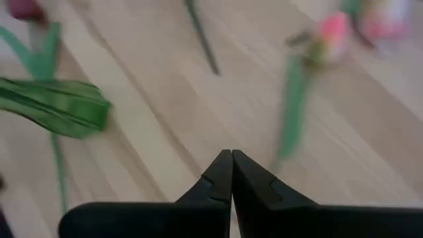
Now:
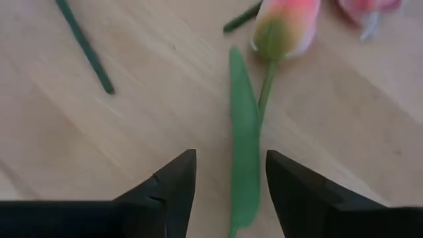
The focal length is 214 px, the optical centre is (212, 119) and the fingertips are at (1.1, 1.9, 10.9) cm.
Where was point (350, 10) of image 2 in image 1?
[369, 37]
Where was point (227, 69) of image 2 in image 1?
[286, 67]
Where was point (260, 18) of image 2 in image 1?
[313, 41]
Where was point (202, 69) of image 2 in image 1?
[271, 64]
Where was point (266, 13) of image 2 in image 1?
[316, 38]
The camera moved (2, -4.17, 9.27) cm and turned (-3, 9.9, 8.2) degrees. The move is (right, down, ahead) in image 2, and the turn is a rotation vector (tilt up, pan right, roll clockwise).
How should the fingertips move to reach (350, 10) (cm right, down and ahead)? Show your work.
In image 1: (369, 37)
Lens distortion: small
Corrected for the turn = (369, 37) rotated by (3, -9.9, -8.2) degrees = (308, 15)
Shift in x = 308 - 350 = -42 px
Pixels from centre = 308 - 212 = 96 px
Depth = (focal length * move right - pixels from centre * move ahead) / shift = (214 * 2 - 96 * 9.27) / (-42) = (428 - 889.92) / (-42) = -461.92 / (-42) = 11.0 cm
Right of the camera = (x - centre x) * depth / focal length = (350 - 212) * 11.0 / 214 = 7.1 cm
Down from the camera = (y - centre y) * depth / focal length = (10 - 119) * 11.0 / 214 = -5.6 cm
Offset = (right, down, depth) - fingertips = (7.1, -5.6, 11.0) - (1.1, 1.9, 10.9) = (6.0, -7.5, 0.1) cm
Would the fingertips close on that exact spot? no
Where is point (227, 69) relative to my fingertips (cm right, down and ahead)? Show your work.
In image 1: (286, 67)
Lens distortion: small
Corrected for the turn = (286, 67) rotated by (3, -9.9, -8.2) degrees = (239, 50)
Shift in y = 50 - 69 = -19 px
Pixels from centre = 50 - 119 = -69 px
Depth = (focal length * move down - pixels from centre * move ahead) / shift = (214 * (-4.17) - (-69) * 9.27) / (-19) = (-892.38 - (-639.63)) / (-19) = -252.75 / (-19) = 13.3 cm
Right of the camera = (x - centre x) * depth / focal length = (227 - 212) * 13.3 / 214 = 0.9 cm
Down from the camera = (y - centre y) * depth / focal length = (69 - 119) * 13.3 / 214 = -3.1 cm
Offset = (right, down, depth) - fingertips = (0.9, -3.1, 13.3) - (1.1, 1.9, 10.9) = (-0.2, -5.0, 2.4) cm
Would the fingertips close on that exact spot? no
